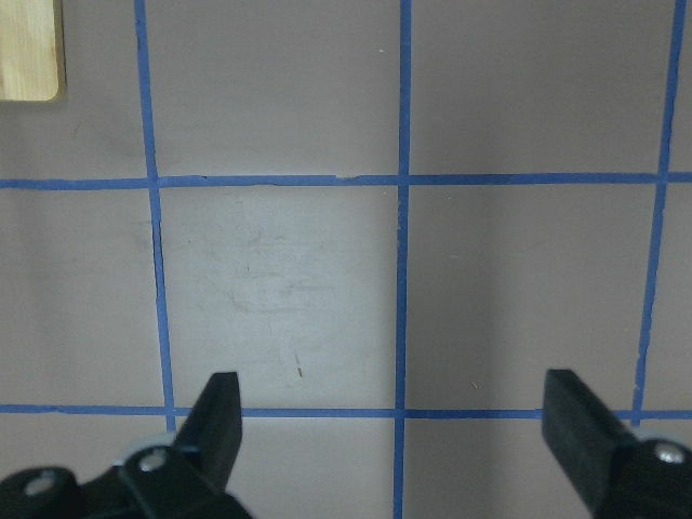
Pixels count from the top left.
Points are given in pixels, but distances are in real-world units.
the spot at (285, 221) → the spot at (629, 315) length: 0.345 meters
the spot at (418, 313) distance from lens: 0.496 meters
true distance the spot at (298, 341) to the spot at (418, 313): 0.122 meters
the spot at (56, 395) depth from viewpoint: 0.523 meters
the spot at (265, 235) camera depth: 0.485 meters
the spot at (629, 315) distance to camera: 0.490 meters
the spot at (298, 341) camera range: 0.505 meters
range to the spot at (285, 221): 0.482 meters
